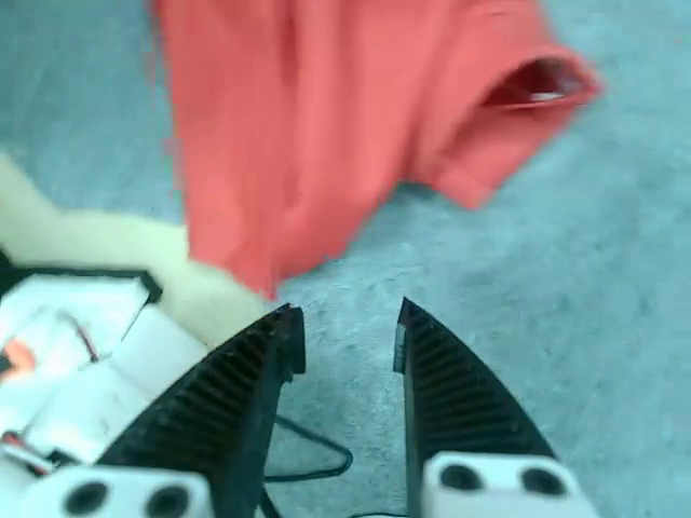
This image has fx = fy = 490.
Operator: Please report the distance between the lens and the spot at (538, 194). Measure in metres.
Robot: About 0.208 metres from the camera.
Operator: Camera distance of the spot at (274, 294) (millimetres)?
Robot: Around 225 millimetres.
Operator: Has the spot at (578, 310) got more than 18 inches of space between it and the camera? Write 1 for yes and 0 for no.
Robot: 0
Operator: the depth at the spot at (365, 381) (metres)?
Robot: The spot at (365, 381) sits about 0.246 metres away.
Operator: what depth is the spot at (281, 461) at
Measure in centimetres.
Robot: Somewhere near 26.6 centimetres.
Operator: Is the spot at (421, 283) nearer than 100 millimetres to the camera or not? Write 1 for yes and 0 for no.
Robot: 0
